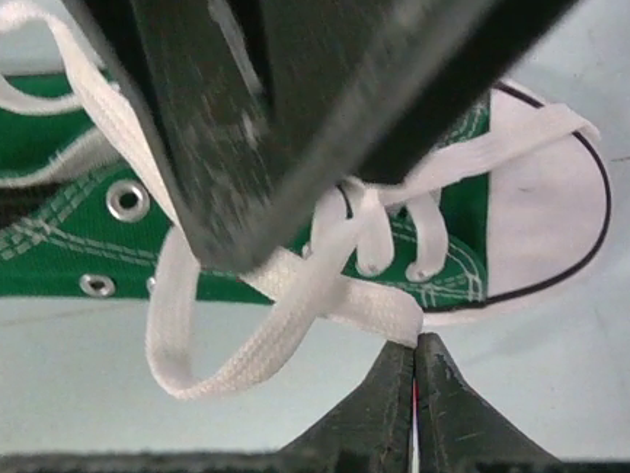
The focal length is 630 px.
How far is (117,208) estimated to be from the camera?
0.162 meters

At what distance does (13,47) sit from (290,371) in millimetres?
140

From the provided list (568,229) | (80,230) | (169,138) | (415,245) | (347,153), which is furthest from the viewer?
(568,229)

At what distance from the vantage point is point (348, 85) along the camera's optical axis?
5.9cm

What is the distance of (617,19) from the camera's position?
0.244 meters

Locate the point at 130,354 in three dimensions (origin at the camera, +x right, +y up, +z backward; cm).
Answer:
(-6.3, -4.2, -23.0)

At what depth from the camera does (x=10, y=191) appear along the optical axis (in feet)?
0.550

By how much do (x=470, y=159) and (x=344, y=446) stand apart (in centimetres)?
13.2

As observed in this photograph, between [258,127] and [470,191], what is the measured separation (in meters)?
0.135

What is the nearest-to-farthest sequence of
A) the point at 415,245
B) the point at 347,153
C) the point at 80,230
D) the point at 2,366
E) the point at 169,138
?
the point at 347,153 < the point at 169,138 < the point at 80,230 < the point at 415,245 < the point at 2,366

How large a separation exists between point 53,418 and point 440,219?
150 mm

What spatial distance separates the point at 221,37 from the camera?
0.069 meters

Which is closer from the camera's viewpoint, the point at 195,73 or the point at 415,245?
the point at 195,73

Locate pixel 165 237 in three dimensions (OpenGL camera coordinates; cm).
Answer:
(-3.7, -0.1, -16.6)

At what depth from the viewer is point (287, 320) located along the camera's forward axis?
0.128 metres

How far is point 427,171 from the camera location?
0.189 metres

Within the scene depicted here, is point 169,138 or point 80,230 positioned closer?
point 169,138

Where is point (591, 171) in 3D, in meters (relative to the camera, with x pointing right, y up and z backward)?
(0.096, 0.023, -0.208)

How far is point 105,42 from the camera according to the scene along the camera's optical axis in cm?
8.2

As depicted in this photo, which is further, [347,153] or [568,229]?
[568,229]

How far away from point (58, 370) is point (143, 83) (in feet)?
0.557

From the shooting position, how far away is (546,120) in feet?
0.685
